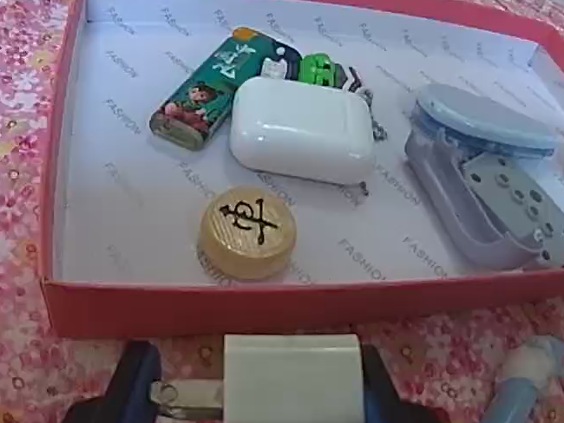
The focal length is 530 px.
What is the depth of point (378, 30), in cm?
27.6
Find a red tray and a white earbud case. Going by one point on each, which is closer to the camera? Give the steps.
Red tray: at (356, 300), depth ≈ 14.7 cm
White earbud case: at (304, 143), depth ≈ 18.9 cm
Comparison: 14.7 < 18.9
Answer: red tray
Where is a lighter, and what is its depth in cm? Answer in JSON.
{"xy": [212, 95], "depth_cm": 20.4}
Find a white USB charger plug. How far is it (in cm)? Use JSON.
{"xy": [295, 395], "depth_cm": 10.1}
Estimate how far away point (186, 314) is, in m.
0.140
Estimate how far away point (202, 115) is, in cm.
19.6
